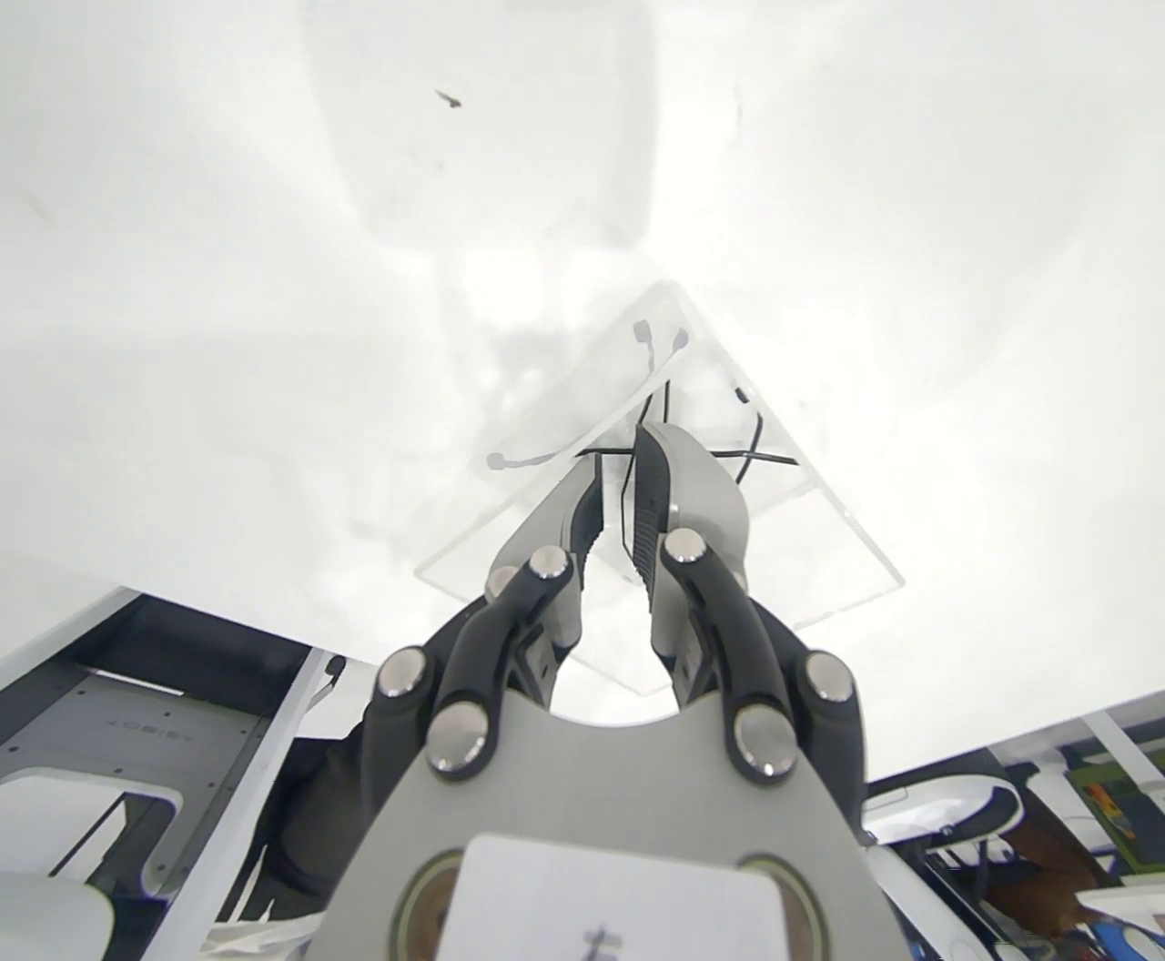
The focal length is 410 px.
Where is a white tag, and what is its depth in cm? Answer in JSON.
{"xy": [523, 899], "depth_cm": 4.3}
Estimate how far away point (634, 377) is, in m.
0.12
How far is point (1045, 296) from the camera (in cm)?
10.8
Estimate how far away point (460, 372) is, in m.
0.12
